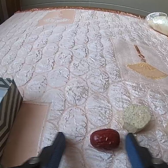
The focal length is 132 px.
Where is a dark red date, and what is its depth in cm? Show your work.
Location: (104, 141)
Endpoints: (89, 139), (119, 139)
Size in pixels = 119 - 89 = 30 px
True size ~ 2.8 cm
Distance from the camera = focal length * true size / size in pixels = 132 * 2.8 / 30 = 12.3 cm
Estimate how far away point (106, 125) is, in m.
0.14
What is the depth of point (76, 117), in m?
0.14
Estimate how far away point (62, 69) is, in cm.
18.4
